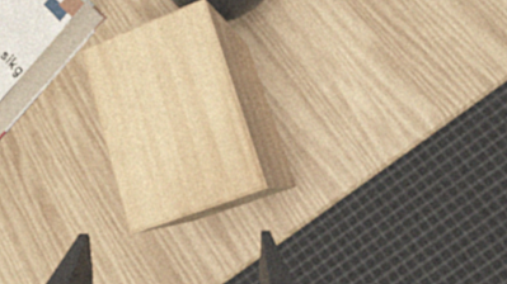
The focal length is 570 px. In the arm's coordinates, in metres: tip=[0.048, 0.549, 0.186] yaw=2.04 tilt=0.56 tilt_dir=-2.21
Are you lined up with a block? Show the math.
Block: pixel (184, 119)
Where the gripper would land: (282, 216)
Gap right in the image ≈ -0.024 m
Gap up in the image ≈ 0.043 m
Image right, in the arm's axes = (cos(yaw), sin(yaw)) = (cos(2.04), sin(2.04)) = (-0.452, 0.892)
Image up, in the arm's axes = (-sin(yaw), cos(yaw)) = (-0.892, -0.452)
Move = gap right × image right + gap up × image up = -0.024 × (-0.452, 0.892) + 0.043 × (-0.892, -0.452) = (-0.028, -0.041) m
Target = tip + move = (0.048, 0.549) + (-0.028, -0.041) = (0.020, 0.508) m
Length of the move = √((-0.028)² + (-0.041)²) = 0.050 m
Lined up (within 0.02 m)? 0.050 ≥ 0.02, so no
